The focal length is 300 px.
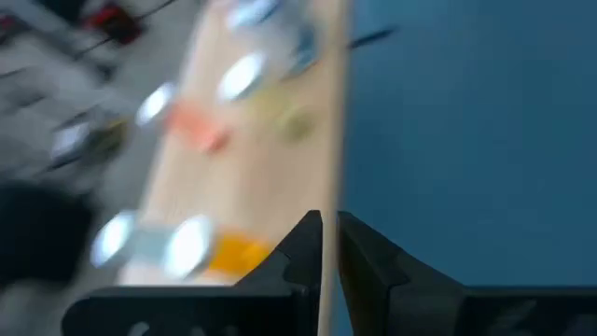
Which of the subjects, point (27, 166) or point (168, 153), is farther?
point (27, 166)

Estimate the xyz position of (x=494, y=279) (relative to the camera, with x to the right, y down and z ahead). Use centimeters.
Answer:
(16.2, 9.1, 25.0)

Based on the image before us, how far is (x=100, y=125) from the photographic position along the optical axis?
275.5 cm

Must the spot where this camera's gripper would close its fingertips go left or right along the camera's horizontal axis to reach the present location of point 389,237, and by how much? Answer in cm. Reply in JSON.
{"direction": "right", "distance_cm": 8.0}

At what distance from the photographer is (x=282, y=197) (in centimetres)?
20.7

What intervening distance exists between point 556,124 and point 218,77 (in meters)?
0.32

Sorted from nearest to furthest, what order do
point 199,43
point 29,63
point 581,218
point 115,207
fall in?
point 581,218
point 199,43
point 115,207
point 29,63

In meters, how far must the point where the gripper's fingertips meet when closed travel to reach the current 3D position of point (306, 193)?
0.09

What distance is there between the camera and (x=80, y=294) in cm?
206.7

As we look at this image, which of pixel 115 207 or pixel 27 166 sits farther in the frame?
pixel 27 166

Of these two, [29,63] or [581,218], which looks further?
[29,63]

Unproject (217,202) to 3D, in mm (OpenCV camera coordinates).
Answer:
(-65, 24, 236)

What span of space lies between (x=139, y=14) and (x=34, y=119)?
62.62 inches

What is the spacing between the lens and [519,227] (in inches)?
10.04

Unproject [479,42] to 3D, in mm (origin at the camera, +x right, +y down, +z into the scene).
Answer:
(201, -144, 336)

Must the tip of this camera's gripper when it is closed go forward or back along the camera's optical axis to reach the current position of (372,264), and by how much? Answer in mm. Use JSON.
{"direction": "back", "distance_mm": 43}

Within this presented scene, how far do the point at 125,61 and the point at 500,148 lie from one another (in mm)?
3686

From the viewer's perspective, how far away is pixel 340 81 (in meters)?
0.23

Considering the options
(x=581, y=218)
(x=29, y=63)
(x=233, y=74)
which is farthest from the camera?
(x=29, y=63)

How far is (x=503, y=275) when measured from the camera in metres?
0.25

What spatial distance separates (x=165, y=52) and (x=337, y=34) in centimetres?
295.8

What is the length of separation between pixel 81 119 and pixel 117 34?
40.31 inches

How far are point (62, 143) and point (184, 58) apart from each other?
144.5 centimetres

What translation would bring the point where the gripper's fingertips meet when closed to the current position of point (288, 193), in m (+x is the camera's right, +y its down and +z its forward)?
(-0.019, -0.004, 0.096)

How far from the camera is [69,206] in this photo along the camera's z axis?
87.03 inches

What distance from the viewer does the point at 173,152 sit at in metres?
0.29

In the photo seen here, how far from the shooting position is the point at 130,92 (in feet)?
9.26
